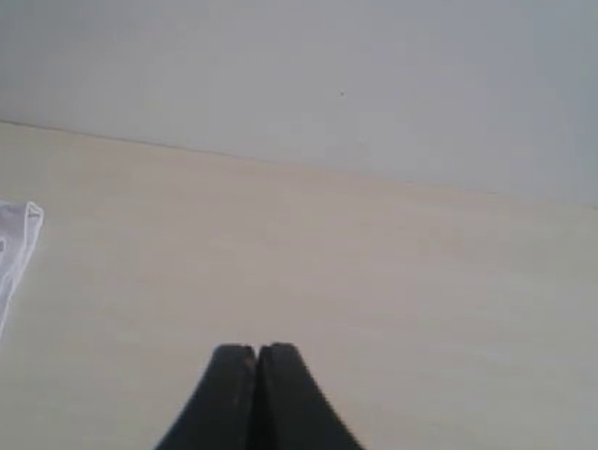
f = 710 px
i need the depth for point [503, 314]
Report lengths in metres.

Roughly 0.534m

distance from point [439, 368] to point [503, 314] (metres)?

Roughly 0.093m

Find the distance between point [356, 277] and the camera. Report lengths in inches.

Roughly 21.4in

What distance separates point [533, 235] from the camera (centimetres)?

Roughly 65.7cm

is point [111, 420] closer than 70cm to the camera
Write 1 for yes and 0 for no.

1

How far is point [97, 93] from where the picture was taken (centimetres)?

Roughly 64.9cm

